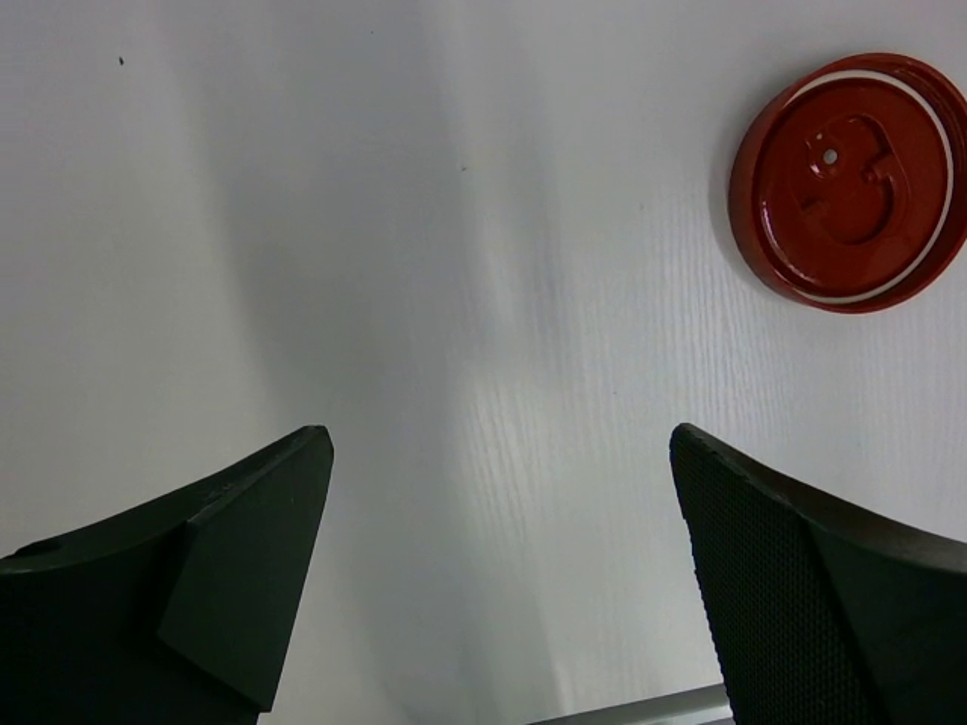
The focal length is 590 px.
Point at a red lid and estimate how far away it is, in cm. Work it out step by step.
Location: (851, 166)
Endpoints: (848, 58), (848, 311)
Span in the image = 311 - 58 = 253 px
Actual span ≈ 11.7 cm
Depth = focal length * actual span / span in the image = 590 * 11.7 / 253 = 27.3 cm
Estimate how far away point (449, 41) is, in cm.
25.9
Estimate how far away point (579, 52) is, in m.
0.264
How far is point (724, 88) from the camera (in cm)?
27.3
